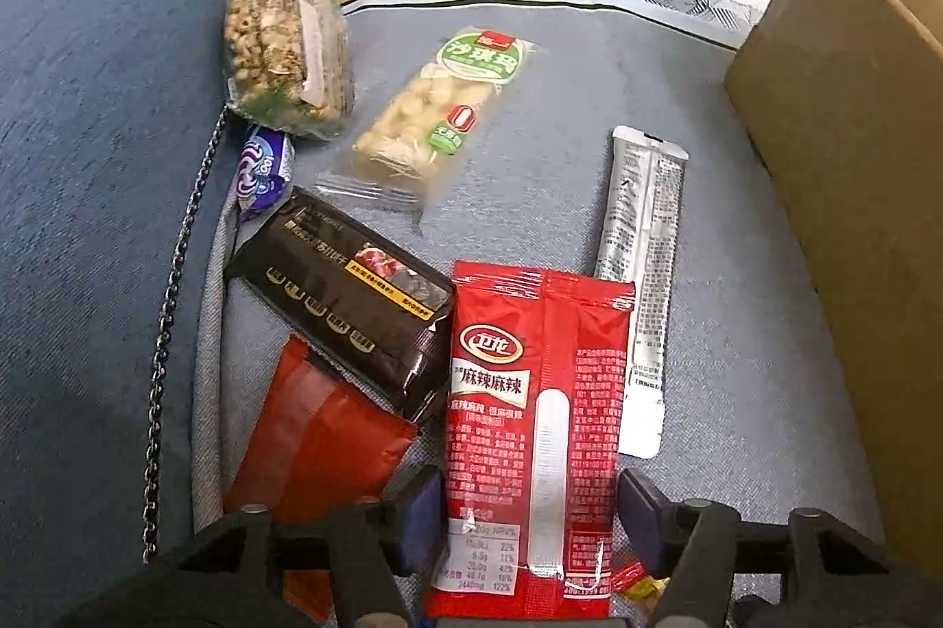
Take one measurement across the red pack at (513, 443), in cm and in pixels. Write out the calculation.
True size ≈ 4.9 cm
Opposite edges: (447, 438), (616, 452)
Size in the image = √((616 − 447)² + (452 − 438)²) = 170 px
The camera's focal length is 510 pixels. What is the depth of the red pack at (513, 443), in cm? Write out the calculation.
Depth = focal length × true size ÷ size in the image = 510 × 4.9 ÷ 170 = 14.7 cm
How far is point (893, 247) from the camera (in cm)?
17.2
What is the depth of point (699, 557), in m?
0.077
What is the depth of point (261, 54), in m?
0.155
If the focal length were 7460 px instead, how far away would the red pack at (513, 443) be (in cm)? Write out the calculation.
Depth = focal length × true size ÷ size in the image = 7460 × 4.9 ÷ 170 = 215.0 cm
